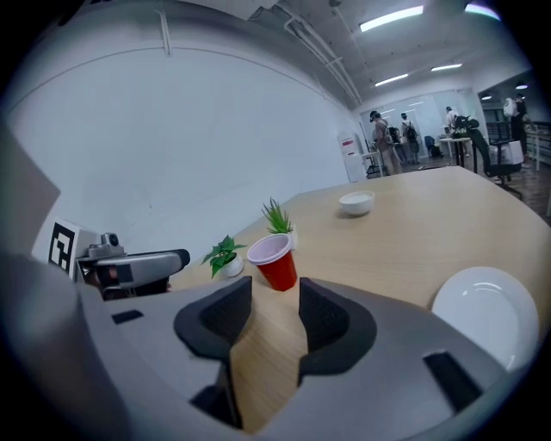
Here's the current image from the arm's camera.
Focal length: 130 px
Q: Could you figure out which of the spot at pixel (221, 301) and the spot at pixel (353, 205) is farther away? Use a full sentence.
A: From the camera's viewpoint, the farther of the spot at pixel (221, 301) and the spot at pixel (353, 205) is the spot at pixel (353, 205).
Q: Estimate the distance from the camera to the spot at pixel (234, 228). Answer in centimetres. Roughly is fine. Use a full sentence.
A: The distance from the camera to the spot at pixel (234, 228) is 68 centimetres.
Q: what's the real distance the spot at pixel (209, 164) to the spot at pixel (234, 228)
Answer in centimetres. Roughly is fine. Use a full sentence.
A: The distance from the spot at pixel (209, 164) to the spot at pixel (234, 228) is 36 centimetres.
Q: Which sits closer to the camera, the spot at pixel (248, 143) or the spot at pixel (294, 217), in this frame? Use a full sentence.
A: Measured from the camera, the closer of the spot at pixel (248, 143) and the spot at pixel (294, 217) is the spot at pixel (294, 217).
